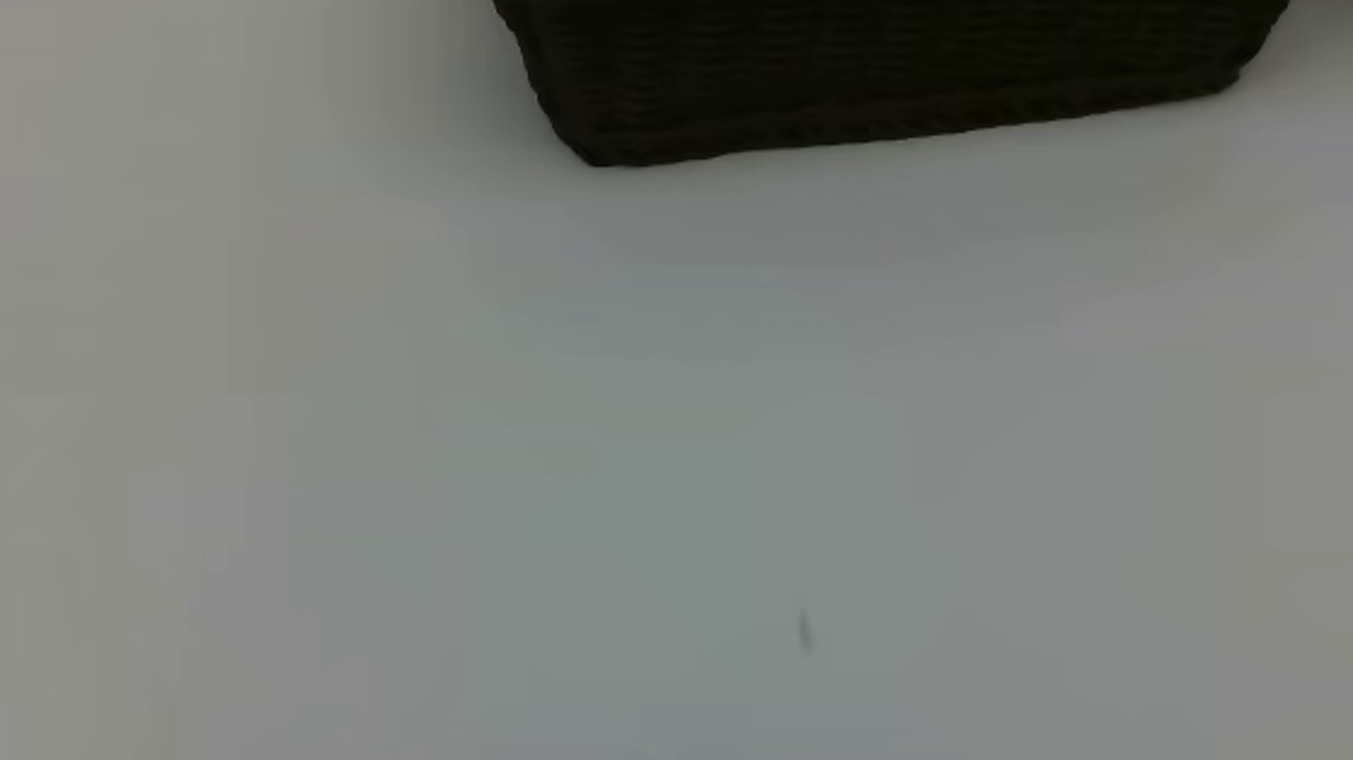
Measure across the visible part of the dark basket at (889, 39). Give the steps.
Physical size ~ 24.0 cm
Edge pixels: (519, 48), (1259, 48)
Apparent size = 1259 - 519 = 740 px
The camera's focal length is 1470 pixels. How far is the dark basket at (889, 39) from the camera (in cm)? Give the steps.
Distance from the camera = focal length * physical size / apparent size = 1470 * 24.0 / 740 = 47.7 cm
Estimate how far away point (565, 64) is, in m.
0.46
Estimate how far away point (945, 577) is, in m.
0.40
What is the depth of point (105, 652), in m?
0.41
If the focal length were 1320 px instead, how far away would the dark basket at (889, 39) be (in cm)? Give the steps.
Distance from the camera = focal length * physical size / apparent size = 1320 * 24.0 / 740 = 42.8 cm
